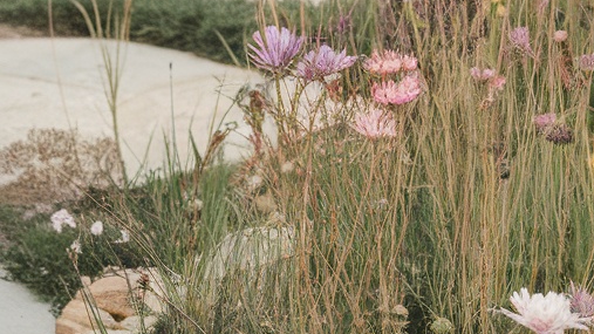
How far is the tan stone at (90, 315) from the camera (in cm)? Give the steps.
Edge pixels: (55, 333), (118, 324)
Real size ≈ 9.4 cm
Apparent size = √((118 − 55)² + (333 − 324)²) = 64 px
Focal length ≈ 1860 px
Depth = focal length × real size ÷ apparent size = 1860 × 9.4 ÷ 64 = 273.2 cm
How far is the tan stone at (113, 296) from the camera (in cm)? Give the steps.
Edge pixels: (104, 275), (123, 319)
Real size ≈ 7.3 cm
Apparent size = √((123 − 104)² + (319 − 275)²) = 48 px
Depth = focal length × real size ÷ apparent size = 1860 × 7.3 ÷ 48 = 282.9 cm
